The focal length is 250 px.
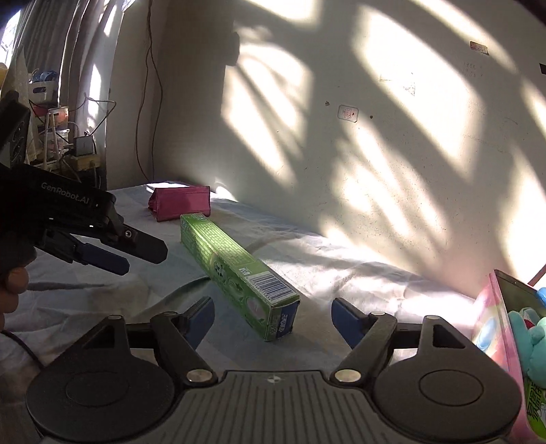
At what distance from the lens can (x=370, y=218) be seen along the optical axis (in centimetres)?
37.8

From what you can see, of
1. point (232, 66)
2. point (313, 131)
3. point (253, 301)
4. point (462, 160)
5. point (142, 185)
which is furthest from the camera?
point (142, 185)

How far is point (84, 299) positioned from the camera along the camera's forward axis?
0.187m

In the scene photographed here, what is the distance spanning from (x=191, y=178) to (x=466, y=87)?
59.4cm

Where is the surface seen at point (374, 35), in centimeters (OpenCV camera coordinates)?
(15.1, -31.3, 27.1)

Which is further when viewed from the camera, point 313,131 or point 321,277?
point 313,131

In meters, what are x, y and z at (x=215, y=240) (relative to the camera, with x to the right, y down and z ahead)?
(-0.063, 0.001, 0.259)

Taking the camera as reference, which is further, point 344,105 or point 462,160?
point 344,105

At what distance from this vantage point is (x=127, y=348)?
0.198ft

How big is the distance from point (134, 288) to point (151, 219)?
0.595 ft

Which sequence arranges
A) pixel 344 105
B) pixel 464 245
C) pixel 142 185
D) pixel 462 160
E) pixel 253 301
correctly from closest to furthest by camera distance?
pixel 253 301
pixel 462 160
pixel 464 245
pixel 344 105
pixel 142 185

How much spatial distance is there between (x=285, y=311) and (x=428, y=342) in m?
0.133

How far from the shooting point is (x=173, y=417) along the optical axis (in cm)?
4.1

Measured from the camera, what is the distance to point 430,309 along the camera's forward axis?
0.267 m

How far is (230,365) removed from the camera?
0.167 m

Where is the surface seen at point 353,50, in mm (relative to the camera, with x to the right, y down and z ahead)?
(120, -296, 299)

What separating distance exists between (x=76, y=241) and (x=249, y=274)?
0.536ft

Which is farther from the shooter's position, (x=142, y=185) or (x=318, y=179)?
(x=142, y=185)

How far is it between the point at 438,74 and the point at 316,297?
1.149 ft

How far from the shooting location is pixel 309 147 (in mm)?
400

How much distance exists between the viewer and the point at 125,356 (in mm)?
56

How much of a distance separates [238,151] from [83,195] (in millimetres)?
407

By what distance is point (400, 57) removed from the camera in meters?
0.266
